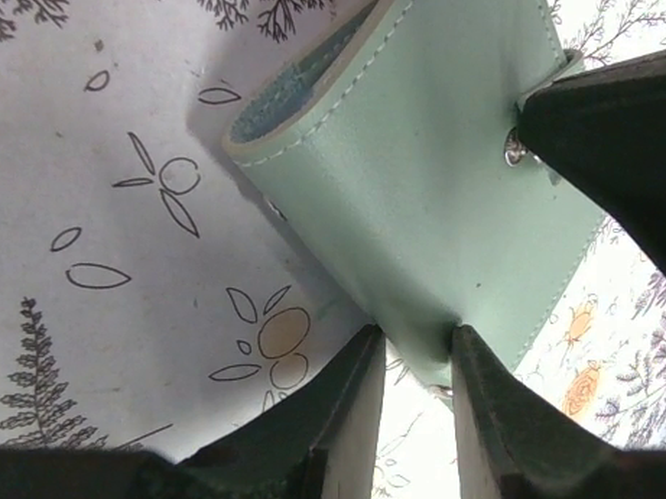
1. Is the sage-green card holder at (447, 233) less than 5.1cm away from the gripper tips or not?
Yep.
